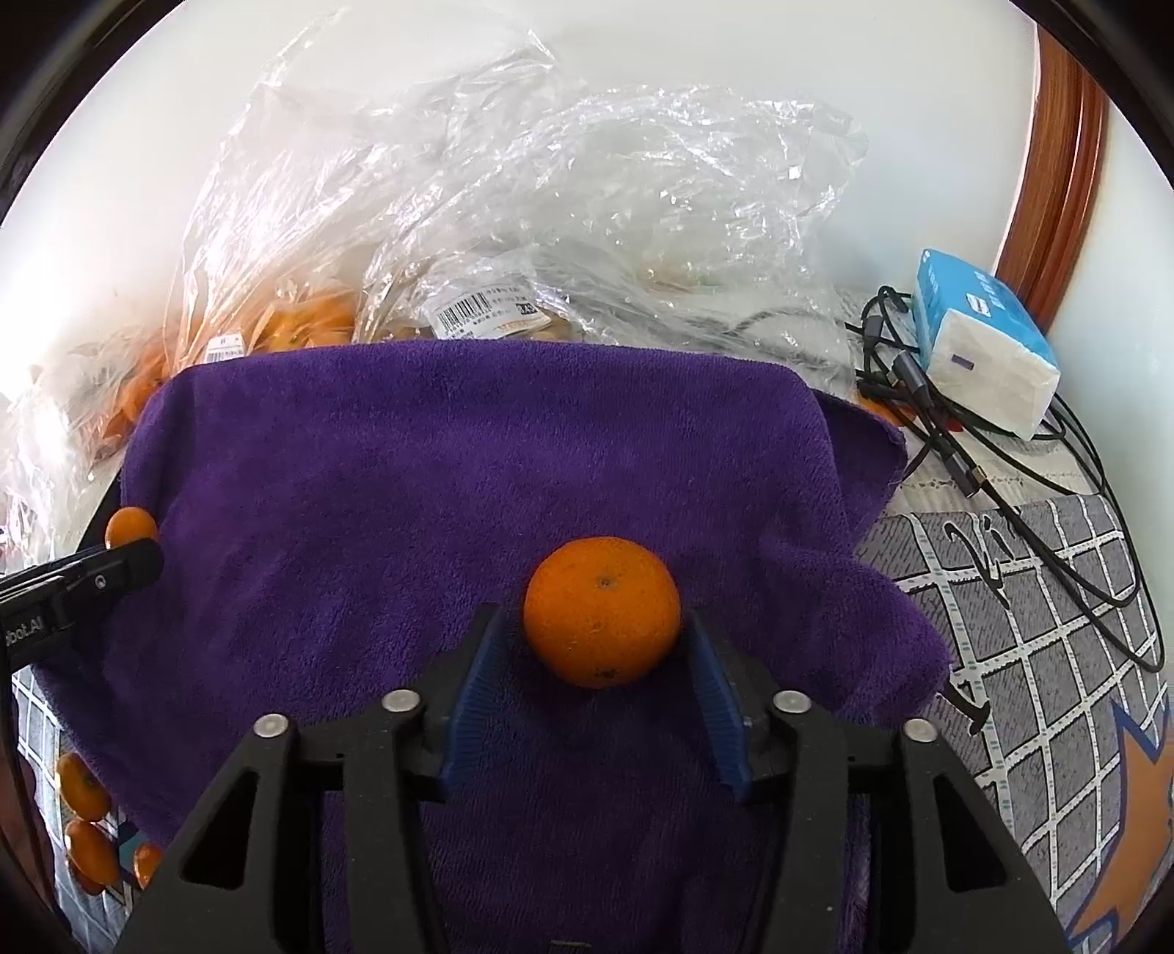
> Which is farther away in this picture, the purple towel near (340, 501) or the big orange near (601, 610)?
the purple towel
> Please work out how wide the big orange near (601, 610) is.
approximately 3.9 centimetres
